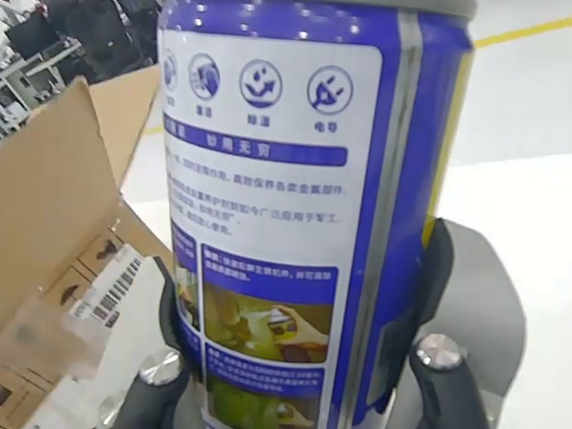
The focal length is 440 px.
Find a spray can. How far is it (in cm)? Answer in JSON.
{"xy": [315, 47], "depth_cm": 6.5}
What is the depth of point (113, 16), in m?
4.11
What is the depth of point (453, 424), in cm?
7.0
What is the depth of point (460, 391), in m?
0.07
